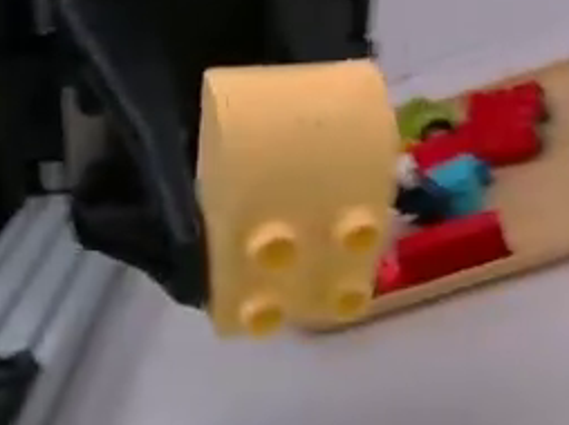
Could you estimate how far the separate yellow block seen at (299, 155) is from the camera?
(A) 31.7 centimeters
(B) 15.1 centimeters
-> (B)
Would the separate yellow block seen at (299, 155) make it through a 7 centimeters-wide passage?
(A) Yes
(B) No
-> (A)
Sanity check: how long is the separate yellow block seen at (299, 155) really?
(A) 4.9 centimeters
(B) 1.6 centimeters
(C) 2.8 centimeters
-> (A)
